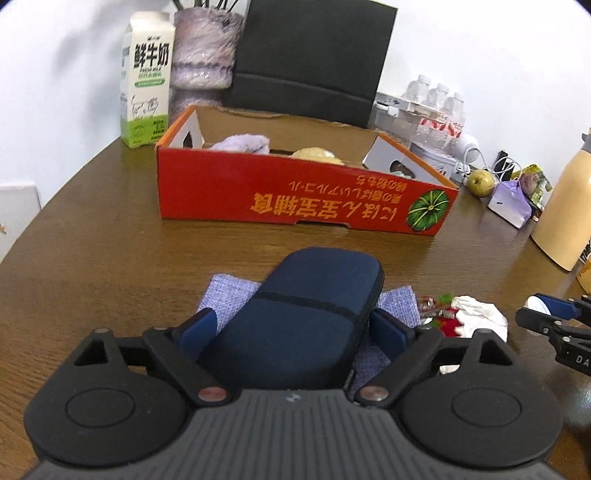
Camera-to-point (379, 161) range in cm? Round it. Format: JSON
Answer:
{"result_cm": 44}
Is the distance from the camera to point (211, 233) smaller than the distance from the camera to point (239, 52)? Format: JSON
Answer:
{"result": true}
What's the camera's distance to point (207, 82) in cm? Round it. Format: JSON
Answer:
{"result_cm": 38}
Say the depth of point (423, 189). In cm, please. Round it. Format: JSON
Answer:
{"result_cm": 27}
What distance separates point (487, 292) from the camera in cm? Round it. Format: JSON
Answer:
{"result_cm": 25}
